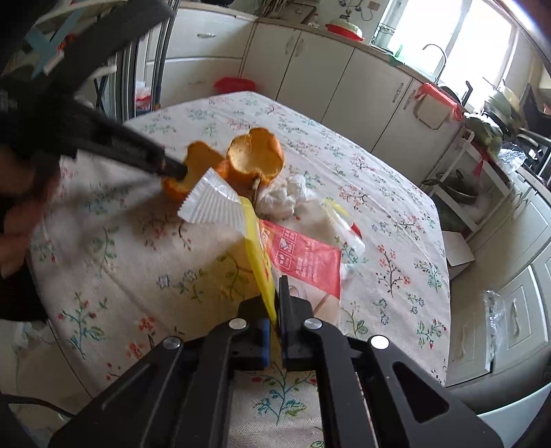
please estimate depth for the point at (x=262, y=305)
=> about 9.3 cm
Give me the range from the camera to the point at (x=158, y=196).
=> about 16.3 cm
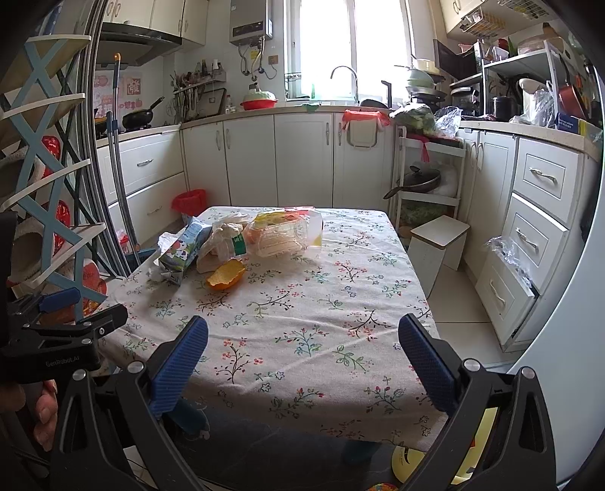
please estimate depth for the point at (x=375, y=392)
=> about 17.8 cm
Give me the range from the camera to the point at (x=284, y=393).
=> about 18.6 cm
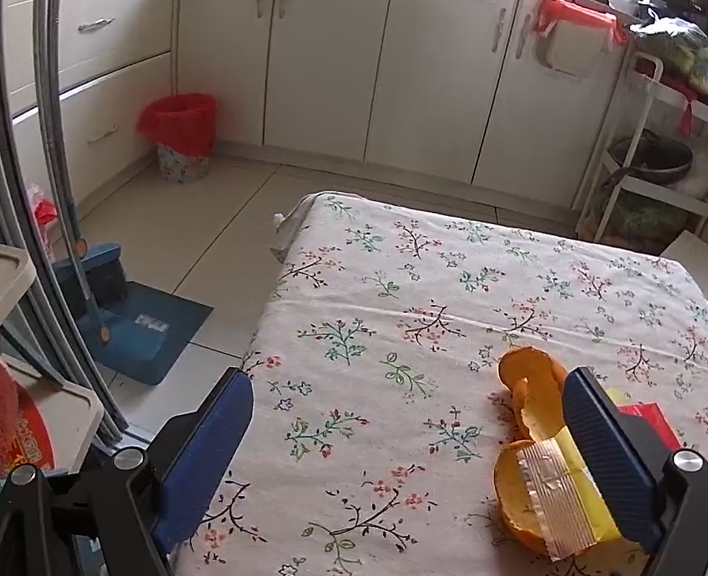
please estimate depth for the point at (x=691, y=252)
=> about 82.9 cm
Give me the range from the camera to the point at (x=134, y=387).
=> about 72.2 cm
